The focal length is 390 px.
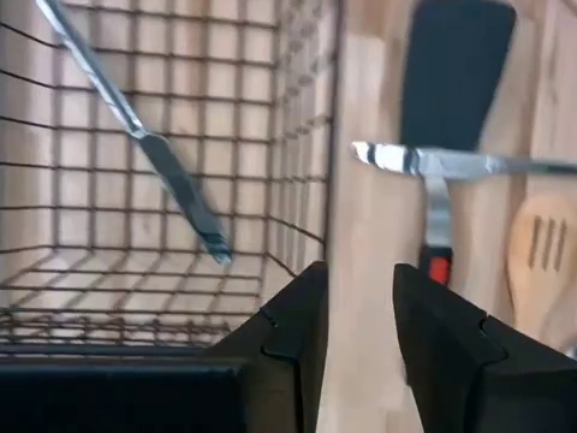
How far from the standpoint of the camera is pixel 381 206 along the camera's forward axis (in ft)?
0.984

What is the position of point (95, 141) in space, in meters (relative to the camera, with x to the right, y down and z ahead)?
(-0.137, -0.054, 0.295)

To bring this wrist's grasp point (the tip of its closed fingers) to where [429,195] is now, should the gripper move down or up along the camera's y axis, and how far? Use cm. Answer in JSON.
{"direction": "up", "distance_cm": 3.6}

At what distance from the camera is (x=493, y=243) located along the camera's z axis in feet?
0.991

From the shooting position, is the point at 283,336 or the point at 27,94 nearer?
the point at 283,336

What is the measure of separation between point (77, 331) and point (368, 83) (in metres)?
0.286

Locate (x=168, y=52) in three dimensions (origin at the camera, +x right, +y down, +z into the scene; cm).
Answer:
(-8.6, -11.9, 29.2)

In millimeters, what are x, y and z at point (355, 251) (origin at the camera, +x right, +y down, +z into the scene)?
(53, 28, 302)

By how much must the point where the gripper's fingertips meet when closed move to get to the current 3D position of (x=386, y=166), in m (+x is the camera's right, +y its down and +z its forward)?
(0.054, -0.058, 0.185)

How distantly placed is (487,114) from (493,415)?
28.5 cm

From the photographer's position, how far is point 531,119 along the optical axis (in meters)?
0.297

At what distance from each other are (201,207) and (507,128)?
0.249 metres

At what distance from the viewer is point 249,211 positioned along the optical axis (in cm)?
29.9

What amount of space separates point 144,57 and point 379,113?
0.177 metres

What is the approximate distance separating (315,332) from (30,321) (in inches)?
11.67

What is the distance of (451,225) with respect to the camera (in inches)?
11.29

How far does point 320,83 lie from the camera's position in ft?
0.969

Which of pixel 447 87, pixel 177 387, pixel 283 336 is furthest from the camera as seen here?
pixel 447 87

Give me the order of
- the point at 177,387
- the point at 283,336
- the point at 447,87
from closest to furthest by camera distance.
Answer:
the point at 177,387 < the point at 283,336 < the point at 447,87

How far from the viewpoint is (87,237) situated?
29.9cm

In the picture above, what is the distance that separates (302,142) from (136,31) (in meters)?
0.142

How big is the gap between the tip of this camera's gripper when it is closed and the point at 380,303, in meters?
0.209

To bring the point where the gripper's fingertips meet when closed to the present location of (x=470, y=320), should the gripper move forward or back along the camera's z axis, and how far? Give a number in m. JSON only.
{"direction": "back", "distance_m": 0.040}

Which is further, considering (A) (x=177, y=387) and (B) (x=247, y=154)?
(B) (x=247, y=154)

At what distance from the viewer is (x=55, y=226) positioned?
29.8 centimetres

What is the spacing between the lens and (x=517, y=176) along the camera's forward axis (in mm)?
299
